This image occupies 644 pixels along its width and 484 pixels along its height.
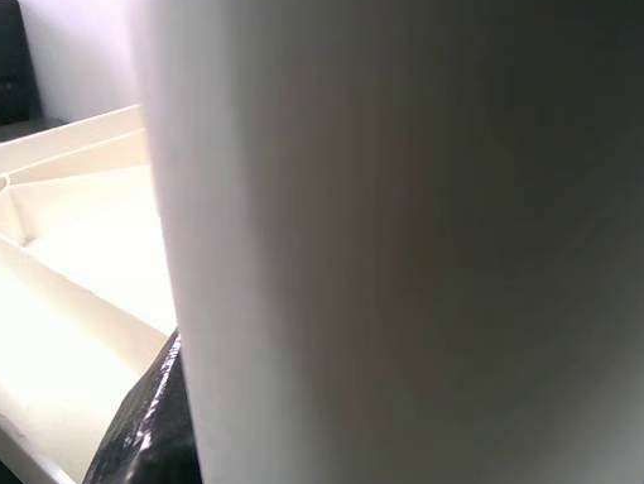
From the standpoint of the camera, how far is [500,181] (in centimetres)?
4.4

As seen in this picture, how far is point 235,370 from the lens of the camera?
0.058 m

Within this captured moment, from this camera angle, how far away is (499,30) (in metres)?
0.041

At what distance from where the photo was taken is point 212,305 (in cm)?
5.7

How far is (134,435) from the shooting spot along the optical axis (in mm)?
62

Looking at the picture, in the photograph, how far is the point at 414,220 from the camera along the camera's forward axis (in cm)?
4.6

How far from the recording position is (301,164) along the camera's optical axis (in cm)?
4.7

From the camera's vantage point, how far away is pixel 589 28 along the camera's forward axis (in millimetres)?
41

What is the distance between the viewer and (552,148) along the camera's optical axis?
4.4 centimetres

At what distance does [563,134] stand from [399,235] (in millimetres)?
16

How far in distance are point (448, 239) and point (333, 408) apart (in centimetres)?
2.3

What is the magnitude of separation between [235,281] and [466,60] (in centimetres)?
3.1

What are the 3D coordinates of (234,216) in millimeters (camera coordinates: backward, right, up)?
(-52, -9, 3)

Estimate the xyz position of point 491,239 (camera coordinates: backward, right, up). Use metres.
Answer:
(-0.046, 0.015, 0.000)

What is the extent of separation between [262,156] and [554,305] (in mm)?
32

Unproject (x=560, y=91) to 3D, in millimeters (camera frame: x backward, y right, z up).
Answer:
(-42, 20, 12)
